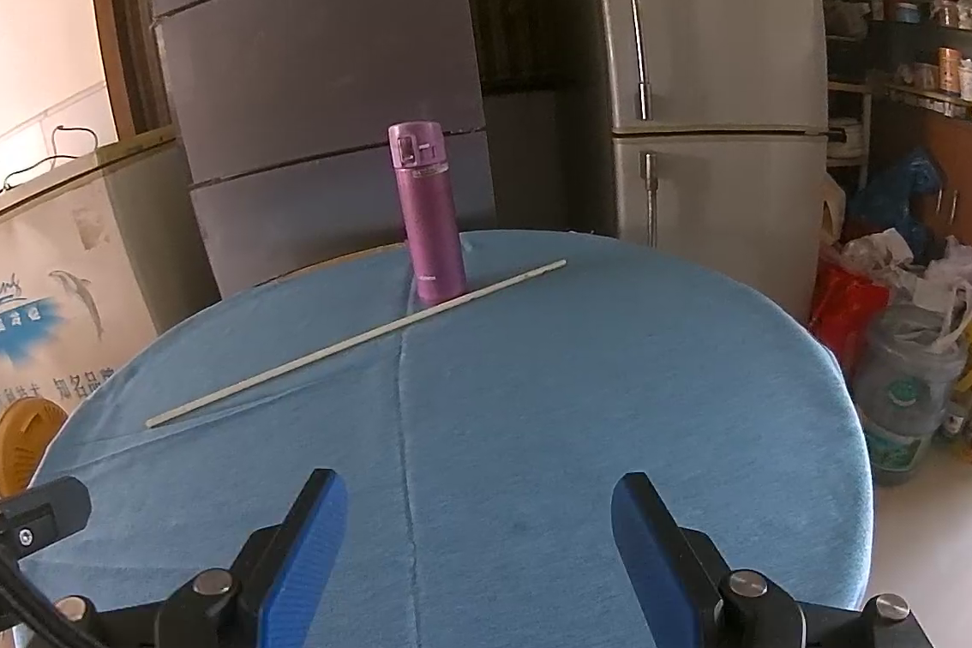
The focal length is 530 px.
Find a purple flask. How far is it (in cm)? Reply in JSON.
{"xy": [415, 142], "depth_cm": 54.5}
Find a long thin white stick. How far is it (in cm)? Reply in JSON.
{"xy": [553, 266], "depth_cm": 70.6}
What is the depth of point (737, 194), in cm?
93.7
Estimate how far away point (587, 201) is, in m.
1.247
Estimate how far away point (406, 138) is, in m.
0.544
